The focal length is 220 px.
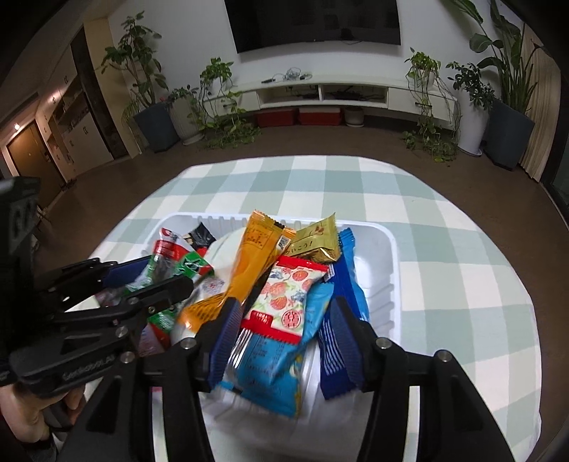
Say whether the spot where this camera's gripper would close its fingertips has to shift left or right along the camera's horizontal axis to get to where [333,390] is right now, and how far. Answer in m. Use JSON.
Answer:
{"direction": "right", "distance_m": 0.032}

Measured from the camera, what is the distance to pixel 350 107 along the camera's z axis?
4.630ft

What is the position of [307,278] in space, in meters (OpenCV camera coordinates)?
(0.016, 0.022, 0.155)

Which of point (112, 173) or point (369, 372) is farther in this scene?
point (112, 173)

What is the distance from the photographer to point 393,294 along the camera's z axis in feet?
0.488

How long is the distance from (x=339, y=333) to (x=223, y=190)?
281 mm

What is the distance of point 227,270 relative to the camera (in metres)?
0.168

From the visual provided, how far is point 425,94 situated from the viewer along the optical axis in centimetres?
96.2

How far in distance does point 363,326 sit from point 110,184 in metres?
2.754

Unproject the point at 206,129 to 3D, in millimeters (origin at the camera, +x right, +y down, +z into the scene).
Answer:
(-760, -1144, 1809)

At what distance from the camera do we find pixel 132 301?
0.092 metres

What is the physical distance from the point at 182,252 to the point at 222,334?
111 mm

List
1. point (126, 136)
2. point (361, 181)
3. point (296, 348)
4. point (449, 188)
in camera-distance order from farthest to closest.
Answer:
point (126, 136)
point (449, 188)
point (361, 181)
point (296, 348)

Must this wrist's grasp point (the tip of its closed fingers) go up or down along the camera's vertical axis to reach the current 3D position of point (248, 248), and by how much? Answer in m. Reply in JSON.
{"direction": "up", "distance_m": 0.036}

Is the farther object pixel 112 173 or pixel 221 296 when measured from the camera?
pixel 112 173

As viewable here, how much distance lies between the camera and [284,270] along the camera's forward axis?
16.3cm

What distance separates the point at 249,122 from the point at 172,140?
0.913 meters

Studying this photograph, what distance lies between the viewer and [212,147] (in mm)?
1647

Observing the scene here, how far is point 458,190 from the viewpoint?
90.7 centimetres

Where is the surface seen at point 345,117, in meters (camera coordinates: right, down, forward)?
(0.490, -1.037, 1.478)

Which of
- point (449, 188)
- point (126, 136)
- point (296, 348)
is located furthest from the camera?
point (126, 136)

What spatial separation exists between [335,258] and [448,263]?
0.438ft

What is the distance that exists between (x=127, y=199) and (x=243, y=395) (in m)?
1.907

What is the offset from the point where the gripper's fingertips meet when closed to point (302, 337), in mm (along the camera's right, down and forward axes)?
(11, 23, 5)

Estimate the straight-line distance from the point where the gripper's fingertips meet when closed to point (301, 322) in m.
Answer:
0.017

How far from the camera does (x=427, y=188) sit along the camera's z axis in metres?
0.261
